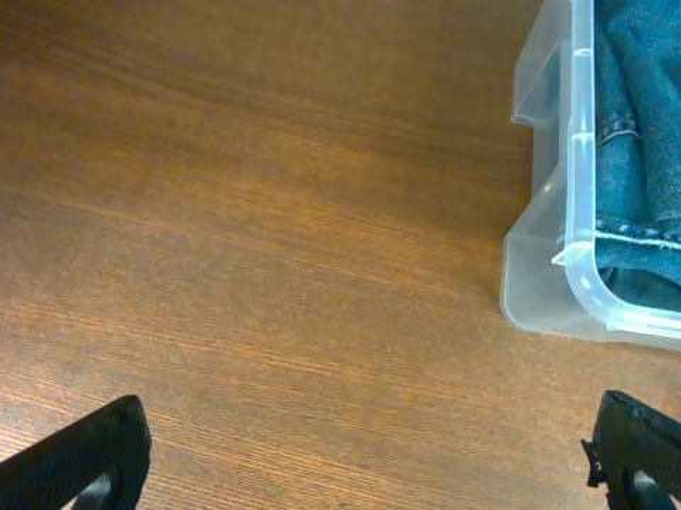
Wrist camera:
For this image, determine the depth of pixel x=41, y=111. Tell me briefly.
From the lens, pixel x=41, y=111 is about 13.8 inches away.
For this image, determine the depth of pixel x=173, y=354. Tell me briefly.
From the lens, pixel x=173, y=354 is about 11.9 inches away.
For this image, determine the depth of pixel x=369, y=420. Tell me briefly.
From the lens, pixel x=369, y=420 is about 11.6 inches away.
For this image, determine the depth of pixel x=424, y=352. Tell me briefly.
From the lens, pixel x=424, y=352 is about 12.2 inches away.
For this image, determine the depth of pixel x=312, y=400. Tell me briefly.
From the lens, pixel x=312, y=400 is about 11.7 inches away.
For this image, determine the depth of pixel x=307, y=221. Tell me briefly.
From the lens, pixel x=307, y=221 is about 13.1 inches away.
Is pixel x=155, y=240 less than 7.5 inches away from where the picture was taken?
No
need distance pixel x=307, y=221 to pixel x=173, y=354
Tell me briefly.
The real-world distance between pixel x=307, y=221 and pixel x=173, y=354 is approximately 4.9 inches.
